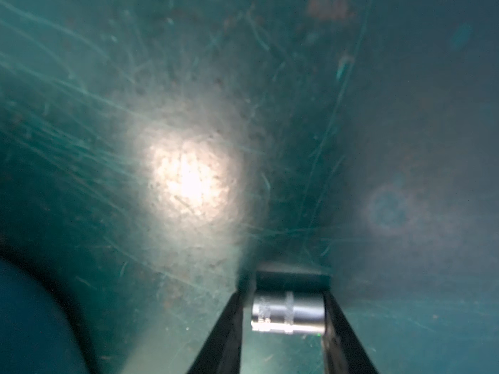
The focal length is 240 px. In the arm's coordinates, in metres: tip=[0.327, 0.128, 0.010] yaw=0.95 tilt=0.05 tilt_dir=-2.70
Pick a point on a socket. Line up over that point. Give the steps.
Socket: pixel (287, 311)
Spot straight below the gripper: (284, 318)
Offset right in the picture ≈ 0.000 m
Offset up in the picture ≈ 0.011 m
Picture right, in the arm's axes = (cos(yaw), sin(yaw)) = (cos(0.95), sin(0.95)) = (0.582, 0.813)
Picture up, in the arm's axes = (-sin(yaw), cos(yaw)) = (-0.813, 0.582)
Move = offset right × picture right + offset up × picture up = 0.000 × (0.582, 0.813) + 0.011 × (-0.813, 0.582) = (-0.009, 0.006) m
New position = tip + move = (0.327, 0.128) + (-0.009, 0.006) = (0.318, 0.134) m
Distance to move = √((-0.009)² + 0.006²) = 0.011 m
Already lined up (within 0.02 m)? 0.011 < 0.02, so yes
